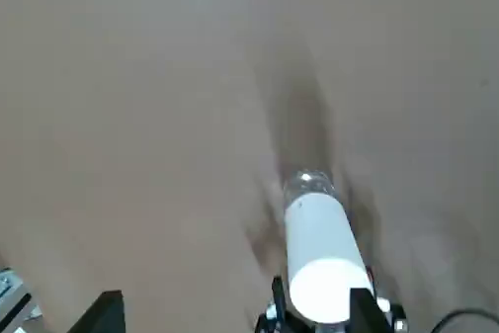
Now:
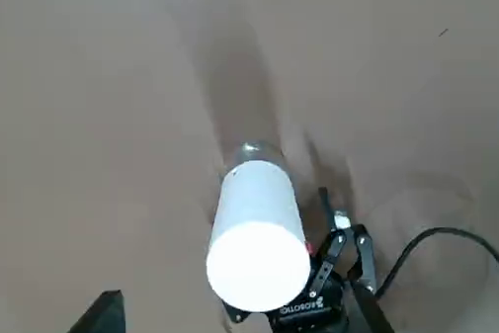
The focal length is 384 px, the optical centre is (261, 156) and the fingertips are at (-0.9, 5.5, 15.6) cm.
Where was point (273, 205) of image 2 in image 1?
[338, 242]
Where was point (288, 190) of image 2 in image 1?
[347, 226]
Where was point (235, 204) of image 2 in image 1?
[306, 238]
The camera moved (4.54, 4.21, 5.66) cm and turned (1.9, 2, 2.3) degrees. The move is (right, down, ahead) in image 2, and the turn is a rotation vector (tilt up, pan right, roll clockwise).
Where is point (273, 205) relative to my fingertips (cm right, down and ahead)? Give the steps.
In image 1: (338, 242)
Lens distortion: small
Without the rotation = (338, 242) rotated by (-1.9, -2, -2.3) degrees = (328, 252)
Parallax in x = 328 − 273 = 55 px
Pixels from centre = 328 − 261 = 67 px
Depth = (focal length × move right − pixels from centre × move ahead) / parallax = (384 × 4.54 − 67 × 5.66) / 55 = (1743.36 − 379.22) / 55 = 1364.14 / 55 = 24.8 cm
Right of the camera = (x − centre x) × depth / focal length = (273 − 261) × 24.8 / 384 = 0.8 cm
Down from the camera = (y − centre y) × depth / focal length = (205 − 156) × 24.8 / 384 = 3.2 cm
From the fingertips = (right, down, depth) − fingertips = (0.8, 3.2, 24.8) − (-0.9, 5.5, 15.6) = (1.7, -2.3, 9.2) cm
Would closing now pinch that exact spot? no
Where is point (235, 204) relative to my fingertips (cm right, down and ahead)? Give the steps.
In image 1: (306, 238)
Lens distortion: small
Without the rotation = (306, 238) rotated by (-1.9, -2, -2.3) degrees = (296, 249)
Parallax in x = 296 − 235 = 61 px
Pixels from centre = 296 − 261 = 35 px
Depth = (focal length × move right − pixels from centre × move ahead) / parallax = (384 × 4.54 − 35 × 5.66) / 61 = (1743.36 − 198.1) / 61 = 1545.26 / 61 = 25.3 cm
Right of the camera = (x − centre x) × depth / focal length = (235 − 261) × 25.3 / 384 = -1.7 cm
Down from the camera = (y − centre y) × depth / focal length = (204 − 156) × 25.3 / 384 = 3.2 cm
From the fingertips = (right, down, depth) − fingertips = (-1.7, 3.2, 25.3) − (-0.9, 5.5, 15.6) = (-0.8, -2.3, 9.7) cm
Would closing now pinch that exact spot? no
